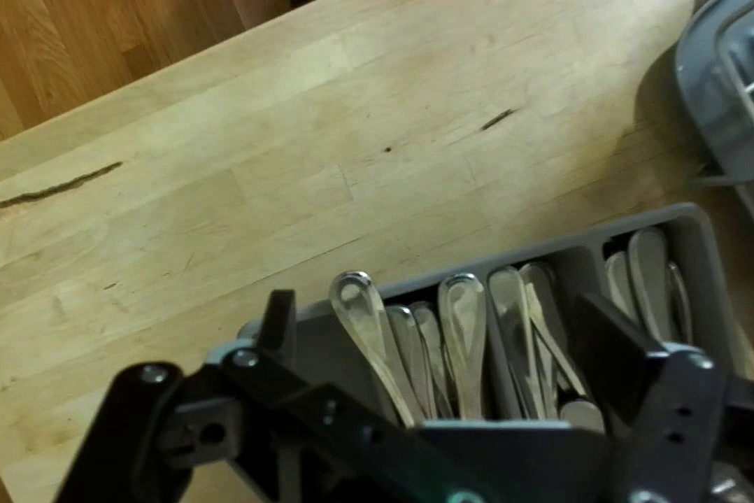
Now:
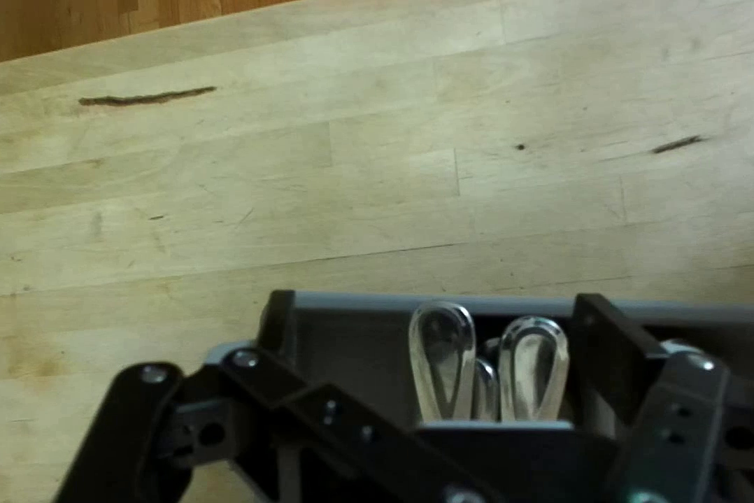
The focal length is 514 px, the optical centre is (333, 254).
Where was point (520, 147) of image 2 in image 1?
[388, 149]
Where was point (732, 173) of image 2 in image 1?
[538, 131]
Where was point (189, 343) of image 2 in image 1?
hidden
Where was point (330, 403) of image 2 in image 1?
on the gripper
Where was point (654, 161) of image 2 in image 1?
[485, 135]
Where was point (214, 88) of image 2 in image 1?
[120, 163]
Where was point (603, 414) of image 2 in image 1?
[492, 335]
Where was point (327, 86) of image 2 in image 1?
[220, 137]
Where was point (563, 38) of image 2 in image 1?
[395, 54]
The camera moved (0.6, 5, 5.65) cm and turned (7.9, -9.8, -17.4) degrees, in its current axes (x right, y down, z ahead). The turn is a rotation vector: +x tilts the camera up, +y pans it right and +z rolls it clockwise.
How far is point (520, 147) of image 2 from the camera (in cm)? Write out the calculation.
Same point in image 1: (388, 149)
Lens distortion: small
Without the rotation = (388, 149) rotated by (-7.9, 9.8, 17.4) degrees = (496, 253)
Parallax in y = 253 - 147 = 106 px
Pixels from centre = 253 - 254 = -1 px
Depth = (focal length * move down - pixels from centre * move ahead) / parallax = (514 * 5 - (-1) * 5.65) / 106 = (2570 - (-5.65)) / 106 = 2575.65 / 106 = 24.3 cm
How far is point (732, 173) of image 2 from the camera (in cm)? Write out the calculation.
Same point in image 1: (538, 131)
Lens distortion: small
Without the rotation = (538, 131) rotated by (-7.9, 9.8, 17.4) degrees = (663, 281)
Parallax in y = 281 - 173 = 108 px
Pixels from centre = 281 - 254 = 27 px
Depth = (focal length * move down - pixels from centre * move ahead) / parallax = (514 * 5 - 27 * 5.65) / 108 = (2570 - 152.55) / 108 = 2417.45 / 108 = 22.4 cm
